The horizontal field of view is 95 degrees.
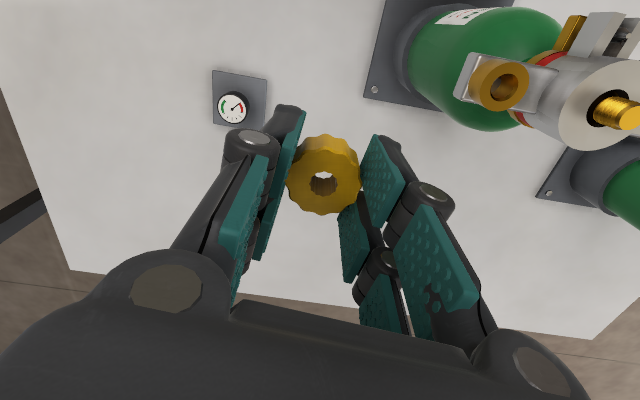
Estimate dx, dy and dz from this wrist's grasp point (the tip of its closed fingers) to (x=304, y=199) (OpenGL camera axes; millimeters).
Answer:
(-8, -5, -5)

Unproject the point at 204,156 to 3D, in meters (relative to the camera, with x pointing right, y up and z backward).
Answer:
(-0.172, 0.065, -0.438)

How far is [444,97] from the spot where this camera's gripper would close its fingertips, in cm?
15.0

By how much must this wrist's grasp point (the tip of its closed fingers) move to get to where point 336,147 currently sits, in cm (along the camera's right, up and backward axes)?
(0.6, 1.7, 0.3)

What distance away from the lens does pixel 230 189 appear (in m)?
0.062

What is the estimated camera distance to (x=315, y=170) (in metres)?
0.127

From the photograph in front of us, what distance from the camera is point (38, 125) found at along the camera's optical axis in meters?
0.419

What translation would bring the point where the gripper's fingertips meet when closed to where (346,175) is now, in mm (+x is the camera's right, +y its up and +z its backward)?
(10, 5, 1)

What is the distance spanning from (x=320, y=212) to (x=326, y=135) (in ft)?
0.117

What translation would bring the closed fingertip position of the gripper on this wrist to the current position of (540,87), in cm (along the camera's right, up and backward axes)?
(10.7, 5.0, -1.5)

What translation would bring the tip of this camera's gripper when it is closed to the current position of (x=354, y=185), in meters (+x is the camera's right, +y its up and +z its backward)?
(0.014, 0.001, -0.001)

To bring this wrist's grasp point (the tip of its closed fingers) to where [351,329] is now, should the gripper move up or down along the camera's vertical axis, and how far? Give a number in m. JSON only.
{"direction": "down", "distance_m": 0.025}

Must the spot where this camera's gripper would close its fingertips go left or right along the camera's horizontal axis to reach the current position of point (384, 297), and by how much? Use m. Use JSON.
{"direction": "right", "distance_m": 0.019}

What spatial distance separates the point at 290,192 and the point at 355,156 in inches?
1.32

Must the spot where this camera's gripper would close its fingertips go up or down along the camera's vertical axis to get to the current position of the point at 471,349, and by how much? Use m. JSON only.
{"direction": "down", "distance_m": 0.033}

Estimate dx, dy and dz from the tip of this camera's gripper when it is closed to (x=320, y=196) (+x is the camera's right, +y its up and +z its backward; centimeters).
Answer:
(-0.1, -0.4, -0.4)

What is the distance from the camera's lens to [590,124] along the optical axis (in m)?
0.140

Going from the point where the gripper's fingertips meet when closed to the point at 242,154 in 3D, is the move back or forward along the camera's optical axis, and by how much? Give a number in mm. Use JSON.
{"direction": "back", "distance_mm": 50}

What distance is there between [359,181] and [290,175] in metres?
0.030

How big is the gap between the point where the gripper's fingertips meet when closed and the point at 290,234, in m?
0.391
